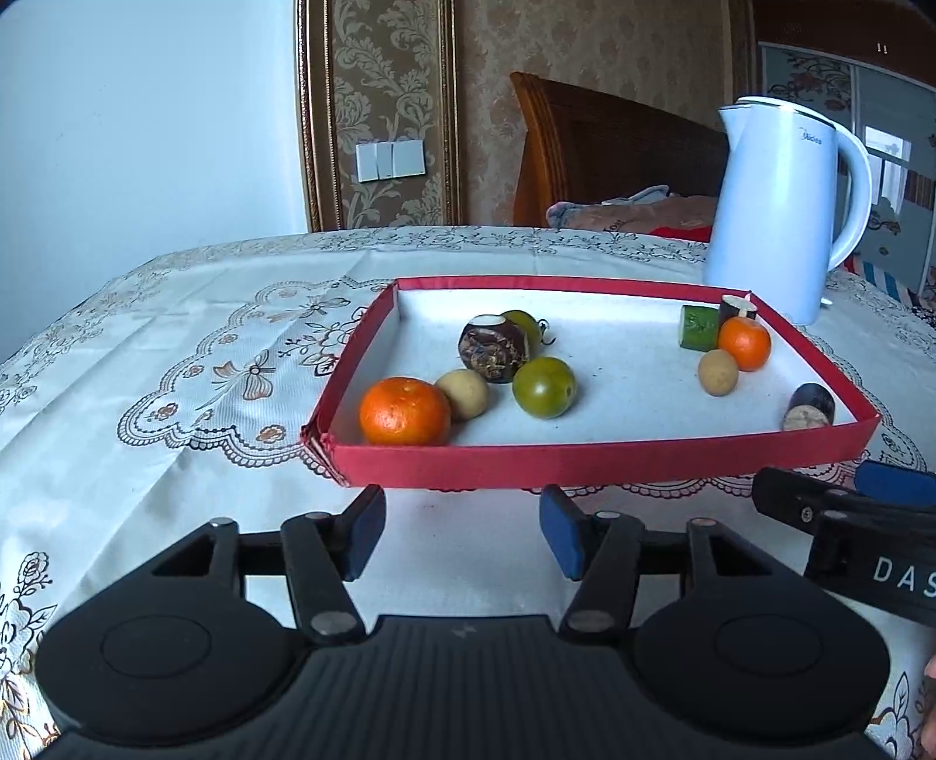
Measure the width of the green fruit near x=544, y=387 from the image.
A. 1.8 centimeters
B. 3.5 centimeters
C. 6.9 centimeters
B. 3.5 centimeters

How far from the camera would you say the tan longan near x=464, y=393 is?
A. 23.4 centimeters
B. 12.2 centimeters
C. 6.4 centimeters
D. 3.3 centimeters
A. 23.4 centimeters

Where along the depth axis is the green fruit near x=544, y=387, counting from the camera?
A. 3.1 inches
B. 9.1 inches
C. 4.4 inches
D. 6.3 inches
B. 9.1 inches

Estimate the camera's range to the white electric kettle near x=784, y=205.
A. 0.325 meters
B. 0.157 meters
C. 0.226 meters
A. 0.325 meters

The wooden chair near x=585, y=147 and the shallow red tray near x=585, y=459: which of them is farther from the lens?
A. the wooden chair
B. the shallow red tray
A. the wooden chair

